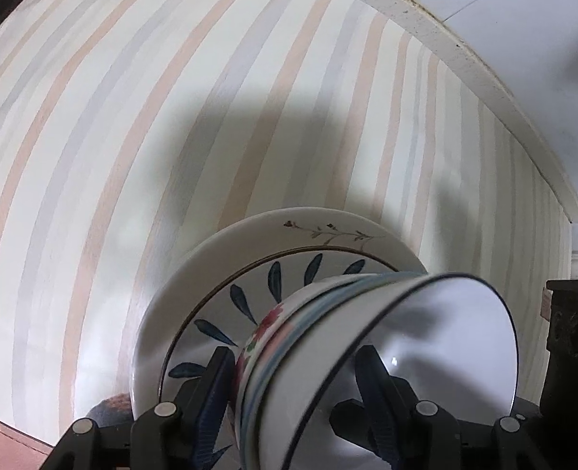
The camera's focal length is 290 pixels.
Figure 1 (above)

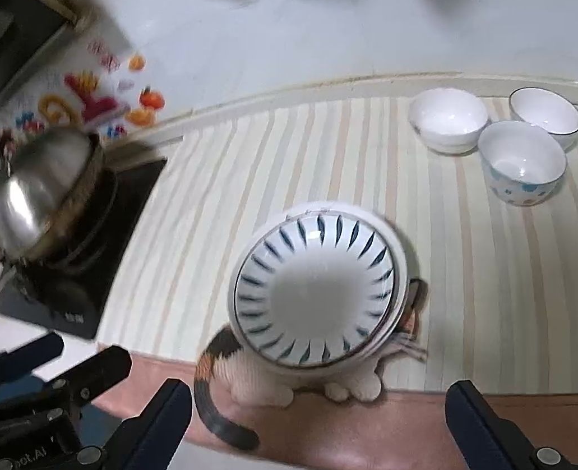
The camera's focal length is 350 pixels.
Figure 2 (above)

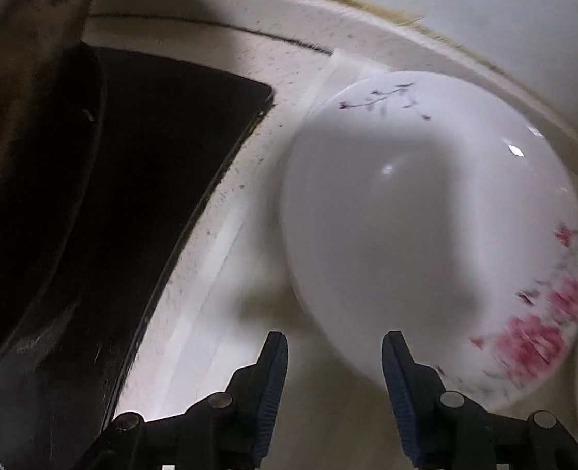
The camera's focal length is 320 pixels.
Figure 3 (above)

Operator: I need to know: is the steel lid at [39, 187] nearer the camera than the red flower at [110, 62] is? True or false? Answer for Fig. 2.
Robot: True
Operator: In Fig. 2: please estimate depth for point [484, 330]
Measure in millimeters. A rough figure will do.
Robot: About 306 mm
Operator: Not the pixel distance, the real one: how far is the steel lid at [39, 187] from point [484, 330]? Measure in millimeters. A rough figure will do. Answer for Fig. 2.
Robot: About 680 mm
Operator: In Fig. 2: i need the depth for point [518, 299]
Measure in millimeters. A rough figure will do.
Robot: About 307 mm
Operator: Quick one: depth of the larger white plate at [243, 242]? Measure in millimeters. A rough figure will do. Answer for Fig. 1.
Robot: About 147 mm
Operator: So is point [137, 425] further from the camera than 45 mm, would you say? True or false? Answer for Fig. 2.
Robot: True
